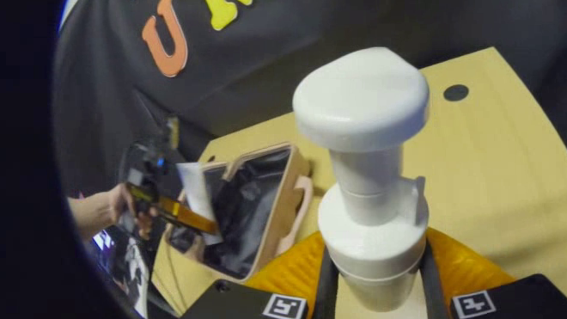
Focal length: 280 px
dist the spot at 516,27 to the pump bottle seen at 367,177 (meters): 0.754
depth at the pump bottle seen at 367,177 (meters): 0.072
the spot at 181,32 distance from lens (meters): 0.745
range to the spot at 368,173 (meters): 0.071
the spot at 516,27 depth value (meters): 0.446
